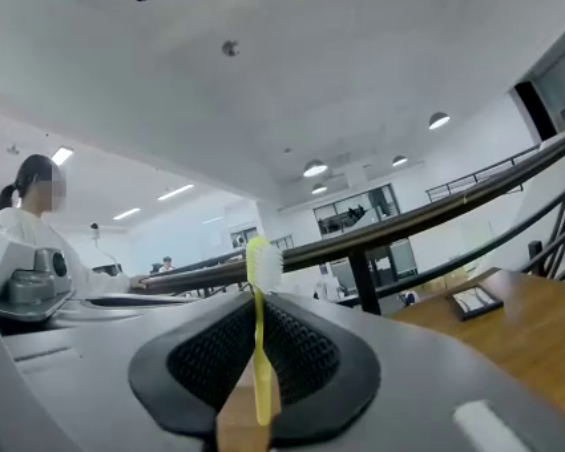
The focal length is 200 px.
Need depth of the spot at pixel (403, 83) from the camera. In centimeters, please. Roughly 351 cm.
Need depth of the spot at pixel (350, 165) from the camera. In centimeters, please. Roughly 628 cm.
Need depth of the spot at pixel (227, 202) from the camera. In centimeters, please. Roughly 565 cm.
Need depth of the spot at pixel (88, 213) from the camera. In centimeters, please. Roughly 436 cm.
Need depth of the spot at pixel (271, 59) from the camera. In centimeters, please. Roughly 230 cm.
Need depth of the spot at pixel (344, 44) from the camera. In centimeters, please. Roughly 233 cm.
